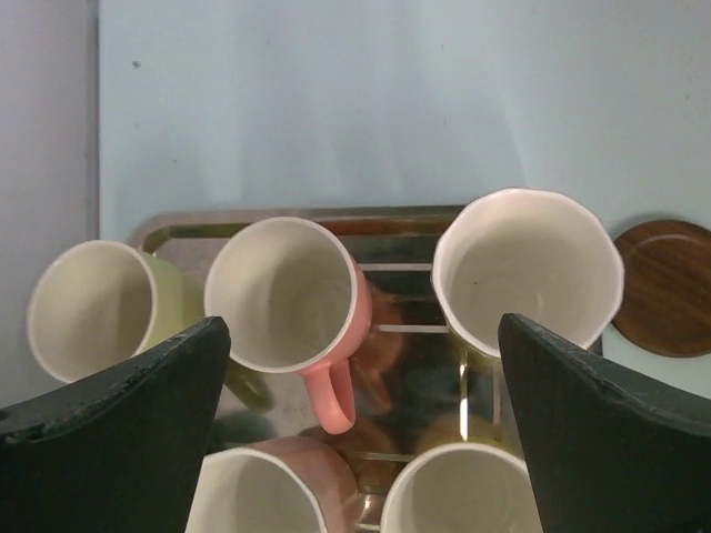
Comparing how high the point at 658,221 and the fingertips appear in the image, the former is higher.
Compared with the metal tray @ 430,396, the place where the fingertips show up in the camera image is higher.
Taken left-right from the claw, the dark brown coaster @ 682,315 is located 20.2cm right.
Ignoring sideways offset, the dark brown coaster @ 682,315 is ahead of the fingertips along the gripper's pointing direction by 8.8cm.
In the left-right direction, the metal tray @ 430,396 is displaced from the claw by 4.4cm right.
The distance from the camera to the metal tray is 31.9cm.
